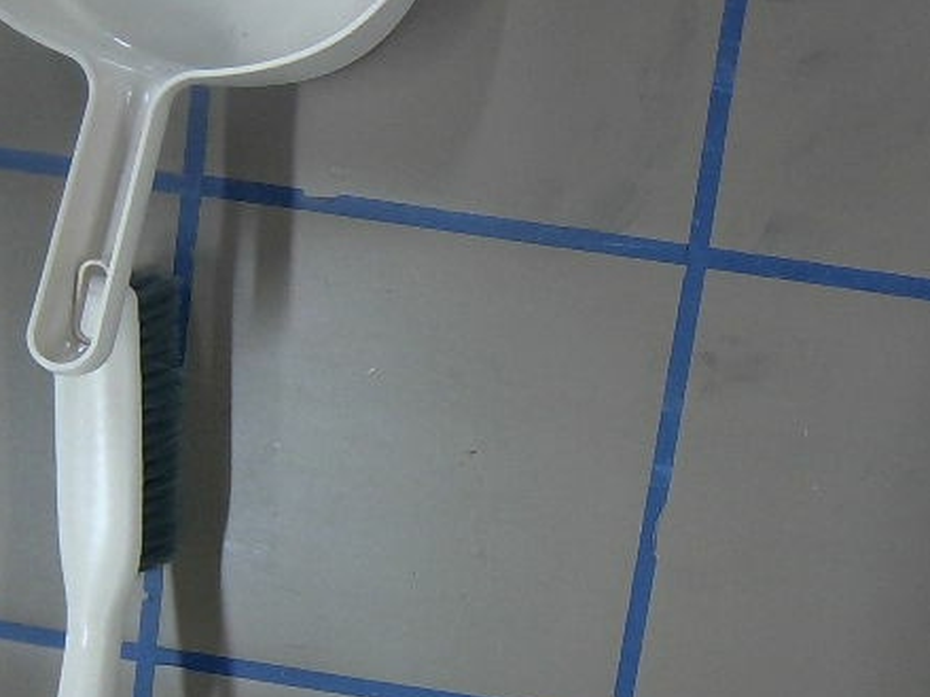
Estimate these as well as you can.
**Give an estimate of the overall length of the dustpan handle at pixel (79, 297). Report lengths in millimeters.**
128 millimeters

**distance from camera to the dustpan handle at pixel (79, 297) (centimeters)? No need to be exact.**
39 centimeters

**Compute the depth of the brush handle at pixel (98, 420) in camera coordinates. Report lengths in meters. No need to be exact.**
0.43 meters

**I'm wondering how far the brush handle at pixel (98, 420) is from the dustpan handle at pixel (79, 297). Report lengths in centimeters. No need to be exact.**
6 centimeters

